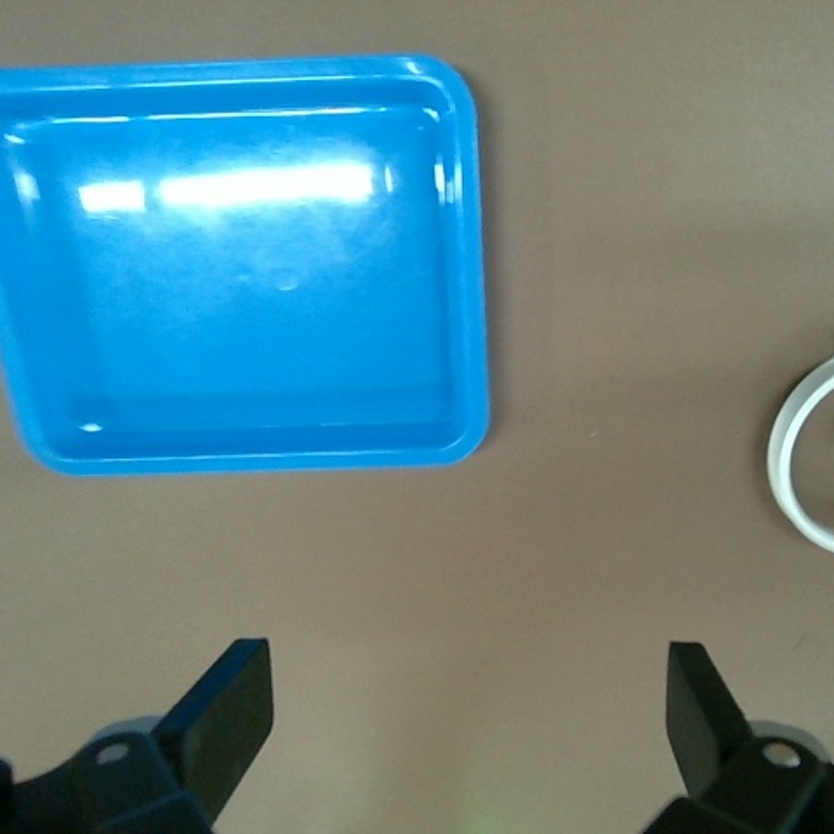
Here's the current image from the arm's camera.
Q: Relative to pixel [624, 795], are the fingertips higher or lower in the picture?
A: Higher
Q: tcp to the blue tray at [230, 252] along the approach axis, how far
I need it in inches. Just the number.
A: 12.3
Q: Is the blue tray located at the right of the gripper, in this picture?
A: Nope
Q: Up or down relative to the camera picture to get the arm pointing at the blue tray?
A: up
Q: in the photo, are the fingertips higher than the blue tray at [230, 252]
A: Nope
